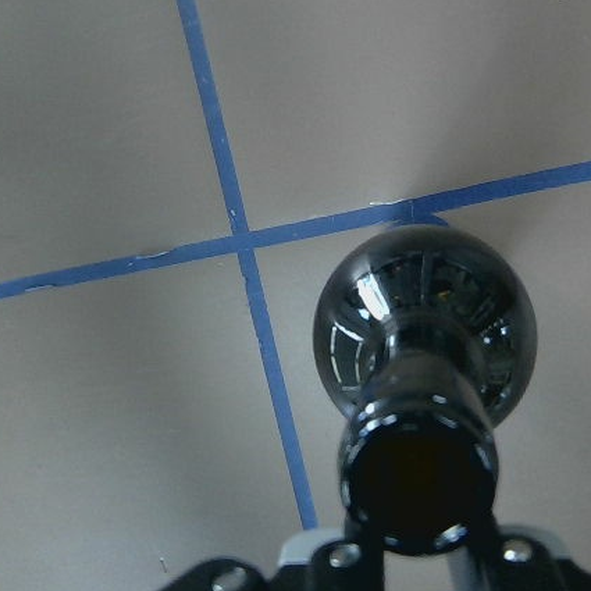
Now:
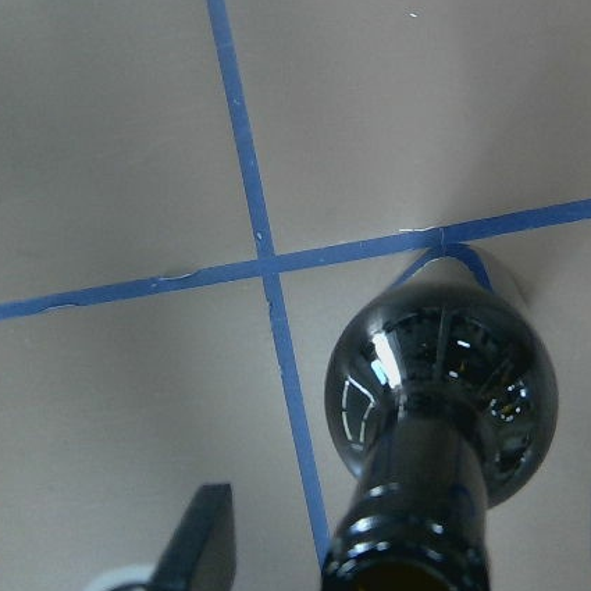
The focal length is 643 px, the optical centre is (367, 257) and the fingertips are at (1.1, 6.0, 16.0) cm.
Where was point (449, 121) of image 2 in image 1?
[416, 96]
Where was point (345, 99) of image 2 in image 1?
[313, 75]
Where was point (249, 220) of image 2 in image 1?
[223, 198]
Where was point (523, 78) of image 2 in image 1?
[487, 52]
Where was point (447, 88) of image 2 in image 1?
[413, 63]
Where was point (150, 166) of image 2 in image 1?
[122, 146]
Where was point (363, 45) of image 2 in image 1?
[330, 21]
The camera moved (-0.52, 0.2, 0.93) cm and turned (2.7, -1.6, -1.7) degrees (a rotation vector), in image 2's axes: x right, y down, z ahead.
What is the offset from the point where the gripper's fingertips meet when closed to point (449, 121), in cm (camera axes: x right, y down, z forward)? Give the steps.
In image 1: (416, 96)
Lens distortion: small, but the point shifts too little to triangulate reliably
Estimated depth: about 33.3 cm
Right of the camera = (x - centre x) * depth / focal length = (449 - 367) * 33.3 / 643 = 4.2 cm
Down from the camera = (y - centre y) * depth / focal length = (121 - 257) * 33.3 / 643 = -7.0 cm
Offset = (right, down, depth) - fingertips = (4.2, -7.0, 33.3) - (1.1, 6.0, 16.0) = (3.1, -13.0, 17.3) cm
Between the fingers? no
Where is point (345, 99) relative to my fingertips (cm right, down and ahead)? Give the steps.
In image 1: (313, 75)
Lens distortion: small
With the camera's turn undone = (313, 75) rotated by (-2.7, 1.6, 1.7) degrees = (336, 106)
Parallax in x = 336 - 345 = -9 px, too small to triangulate
Estimated depth: about 34.1 cm
Right of the camera = (x - centre x) * depth / focal length = (345 - 367) * 34.1 / 643 = -1.2 cm
Down from the camera = (y - centre y) * depth / focal length = (99 - 257) * 34.1 / 643 = -8.4 cm
Offset = (right, down, depth) - fingertips = (-1.2, -8.4, 34.1) - (1.1, 6.0, 16.0) = (-2.3, -14.4, 18.1) cm
Between the fingers? no
